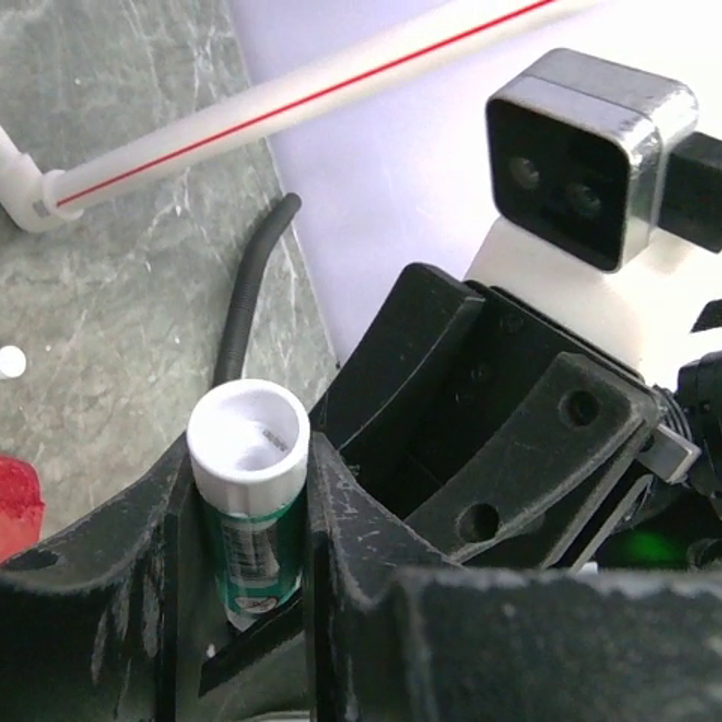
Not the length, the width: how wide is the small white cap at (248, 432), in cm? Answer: 2.0
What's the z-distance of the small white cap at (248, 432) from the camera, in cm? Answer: 11.5
